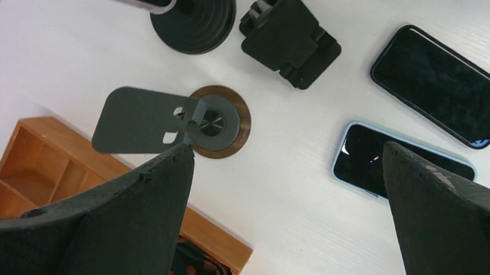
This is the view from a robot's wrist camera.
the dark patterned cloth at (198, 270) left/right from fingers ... left 10.4 cm
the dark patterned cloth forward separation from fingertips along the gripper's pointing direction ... 1.0 cm
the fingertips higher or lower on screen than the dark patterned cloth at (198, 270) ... higher
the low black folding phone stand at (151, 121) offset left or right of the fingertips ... left 13.2 cm
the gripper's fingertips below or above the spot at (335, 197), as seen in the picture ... above
